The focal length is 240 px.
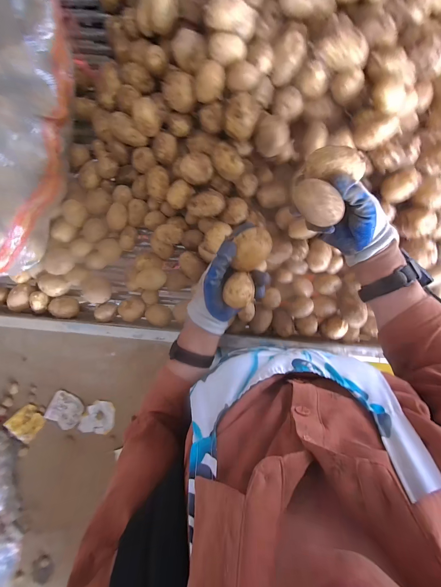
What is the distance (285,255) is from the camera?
49.5 cm

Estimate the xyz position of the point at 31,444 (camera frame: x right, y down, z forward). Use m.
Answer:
(-1.315, 1.055, 1.681)

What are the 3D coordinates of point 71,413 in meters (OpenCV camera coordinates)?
(-0.959, 0.774, 1.548)

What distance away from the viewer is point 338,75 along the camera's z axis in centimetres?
40.8

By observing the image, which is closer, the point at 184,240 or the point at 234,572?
the point at 234,572

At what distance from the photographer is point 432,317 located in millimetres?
322

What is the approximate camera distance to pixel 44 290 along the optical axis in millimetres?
562

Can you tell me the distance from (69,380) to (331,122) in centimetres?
191.0

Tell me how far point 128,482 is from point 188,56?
2.084 feet

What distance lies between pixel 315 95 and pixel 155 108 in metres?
0.296

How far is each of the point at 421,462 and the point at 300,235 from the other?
394mm

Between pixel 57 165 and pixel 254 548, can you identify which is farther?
pixel 57 165

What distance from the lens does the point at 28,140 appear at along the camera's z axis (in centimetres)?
41.8

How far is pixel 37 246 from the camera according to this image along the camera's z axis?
1.661 feet

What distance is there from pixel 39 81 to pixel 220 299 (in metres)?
0.510

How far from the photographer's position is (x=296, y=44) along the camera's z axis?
1.292 feet

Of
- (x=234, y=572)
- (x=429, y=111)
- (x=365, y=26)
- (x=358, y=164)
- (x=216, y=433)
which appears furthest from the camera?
(x=429, y=111)

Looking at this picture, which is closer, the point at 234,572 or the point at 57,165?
the point at 234,572

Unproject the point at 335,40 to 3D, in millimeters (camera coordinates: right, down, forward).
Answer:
(178, -389, 371)

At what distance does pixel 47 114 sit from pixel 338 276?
0.662 meters

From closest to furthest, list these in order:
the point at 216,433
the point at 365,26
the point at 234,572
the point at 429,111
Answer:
the point at 234,572 → the point at 216,433 → the point at 365,26 → the point at 429,111

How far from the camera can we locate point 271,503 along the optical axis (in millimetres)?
154

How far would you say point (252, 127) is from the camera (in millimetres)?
440
